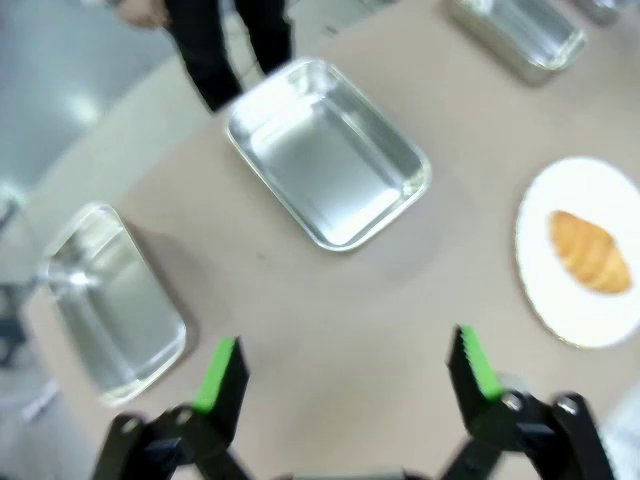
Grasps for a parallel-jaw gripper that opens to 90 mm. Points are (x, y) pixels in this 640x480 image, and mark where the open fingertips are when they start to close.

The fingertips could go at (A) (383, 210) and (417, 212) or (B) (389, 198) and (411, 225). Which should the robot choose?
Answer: B

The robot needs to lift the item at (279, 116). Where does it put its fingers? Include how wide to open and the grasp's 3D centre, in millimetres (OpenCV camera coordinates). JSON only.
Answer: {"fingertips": [[341, 126], [377, 100]], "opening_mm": 50, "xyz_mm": [41, -138, 360]}

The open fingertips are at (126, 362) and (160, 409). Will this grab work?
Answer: Yes

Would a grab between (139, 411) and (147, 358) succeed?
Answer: No

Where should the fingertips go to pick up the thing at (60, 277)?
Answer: [[136, 270], [169, 244]]

